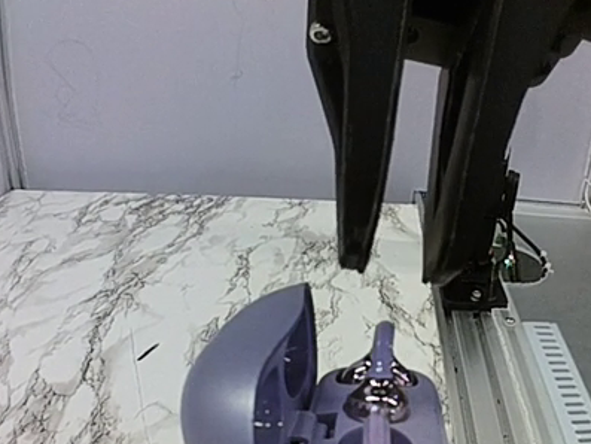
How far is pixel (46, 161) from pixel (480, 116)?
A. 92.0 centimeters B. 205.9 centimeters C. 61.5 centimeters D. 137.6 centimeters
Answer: A
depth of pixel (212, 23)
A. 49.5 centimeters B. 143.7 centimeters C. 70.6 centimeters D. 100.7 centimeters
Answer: C
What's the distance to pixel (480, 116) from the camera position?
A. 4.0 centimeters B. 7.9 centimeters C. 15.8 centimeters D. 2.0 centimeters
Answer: B
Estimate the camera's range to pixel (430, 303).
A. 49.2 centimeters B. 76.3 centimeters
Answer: A
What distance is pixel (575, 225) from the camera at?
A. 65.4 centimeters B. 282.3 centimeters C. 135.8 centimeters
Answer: A
